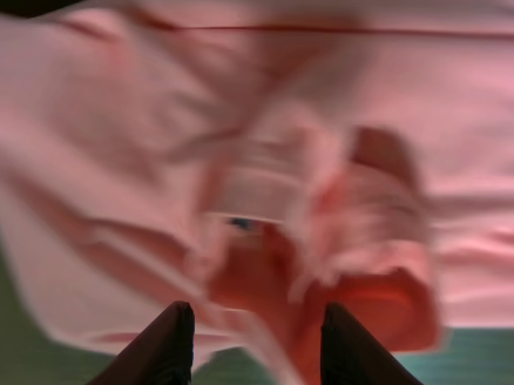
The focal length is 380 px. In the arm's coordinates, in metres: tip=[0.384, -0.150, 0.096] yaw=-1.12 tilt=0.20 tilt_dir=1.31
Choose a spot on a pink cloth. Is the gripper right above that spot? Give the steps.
Pink cloth: at (160, 110)
Spot straight below the gripper: (279, 197)
Error right in the picture ≈ -0.058 m
Error up in the picture ≈ 0.038 m
Picture right, in the arm's axes = (cos(yaw), sin(yaw)) = (cos(-1.12), sin(-1.12)) = (0.436, -0.900)
Picture up, in the arm's axes = (-sin(yaw), cos(yaw)) = (0.900, 0.436)
Move = error right × picture right + error up × picture up = -0.058 × (0.436, -0.900) + 0.038 × (0.900, 0.436) = (0.009, 0.069) m
Target = tip + move = (0.384, -0.150) + (0.009, 0.069) = (0.393, -0.081) m
Distance to move = √(0.009² + 0.069²) = 0.070 m
Lined up (within 0.02 m)? 0.070 ≥ 0.02, so no
